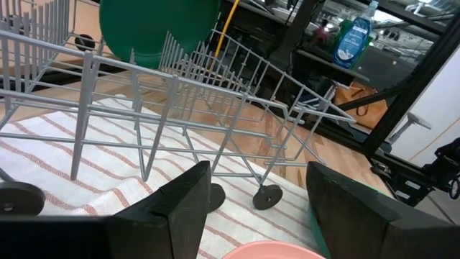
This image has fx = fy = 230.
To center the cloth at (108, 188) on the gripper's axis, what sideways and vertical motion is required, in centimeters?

left: 14.9 centimeters and down: 9.1 centimeters

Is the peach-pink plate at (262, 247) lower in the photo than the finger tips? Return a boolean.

true

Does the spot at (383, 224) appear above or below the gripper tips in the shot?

below

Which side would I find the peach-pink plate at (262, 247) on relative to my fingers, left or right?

right

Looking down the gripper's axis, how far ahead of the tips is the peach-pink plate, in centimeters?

6.8 centimeters

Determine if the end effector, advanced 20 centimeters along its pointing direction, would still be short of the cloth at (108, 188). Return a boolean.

false

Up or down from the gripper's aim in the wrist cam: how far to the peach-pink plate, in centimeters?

down: 11.8 centimeters

